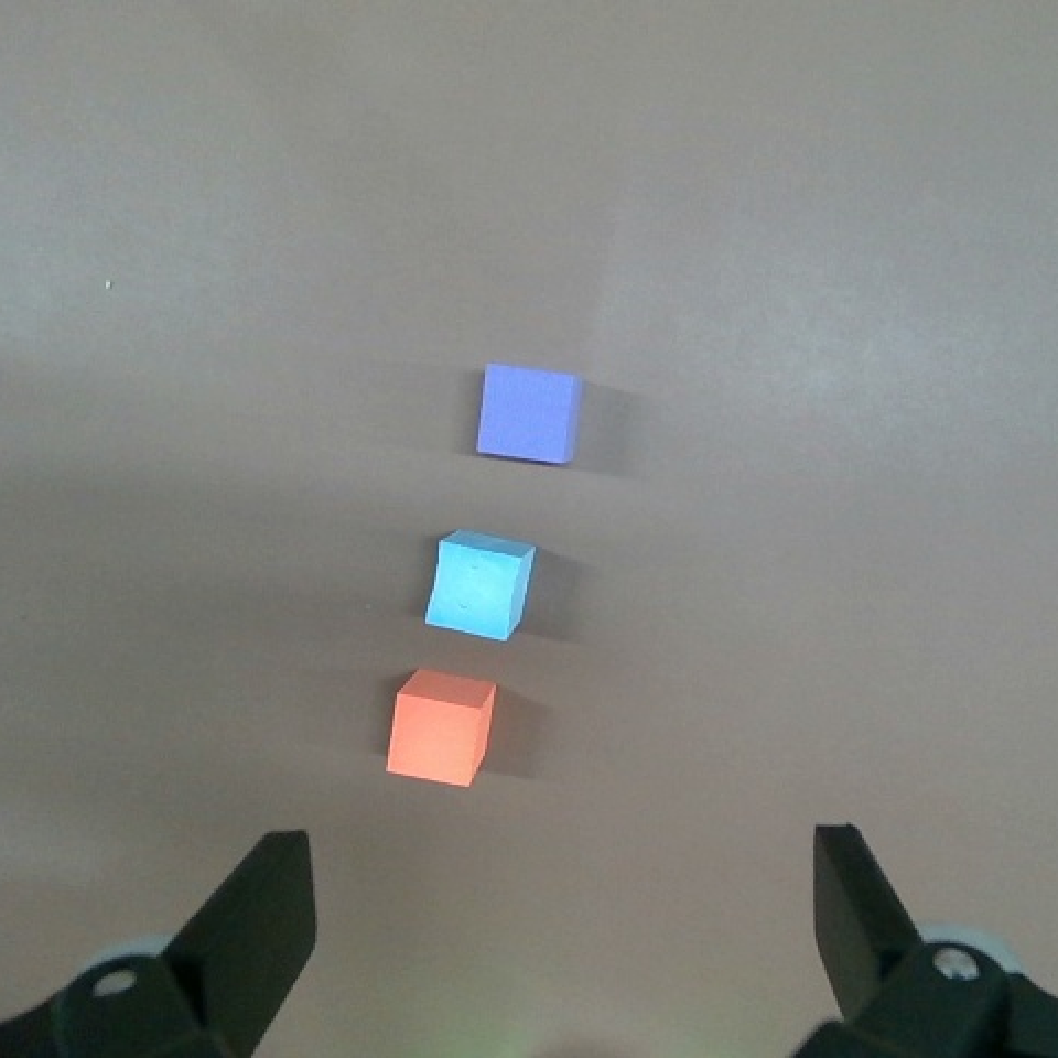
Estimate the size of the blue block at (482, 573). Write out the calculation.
Physical size ≈ 7.1 cm
Edge pixels: (469, 634), (490, 537)
Size in pixels = sqrt((490 - 469)^2 + (634 - 537)^2) = 99 px
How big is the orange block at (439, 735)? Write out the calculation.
Physical size ≈ 7.6 cm
Edge pixels: (431, 778), (450, 676)
Size in pixels = sqrt((450 - 431)^2 + (778 - 676)^2) = 104 px
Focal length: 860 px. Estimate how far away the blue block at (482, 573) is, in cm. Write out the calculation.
Depth = focal length * physical size / size in pixels = 860 * 7.1 / 99 = 61.7 cm
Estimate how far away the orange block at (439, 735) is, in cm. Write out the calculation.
Depth = focal length * physical size / size in pixels = 860 * 7.6 / 104 = 62.8 cm
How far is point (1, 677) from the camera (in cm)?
68.9
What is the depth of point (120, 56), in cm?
61.5
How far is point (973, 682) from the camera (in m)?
0.639
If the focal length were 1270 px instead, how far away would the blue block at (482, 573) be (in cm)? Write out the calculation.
Depth = focal length * physical size / size in pixels = 1270 * 7.1 / 99 = 91.1 cm
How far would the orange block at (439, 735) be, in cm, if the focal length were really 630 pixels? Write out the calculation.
Depth = focal length * physical size / size in pixels = 630 * 7.6 / 104 = 46.0 cm
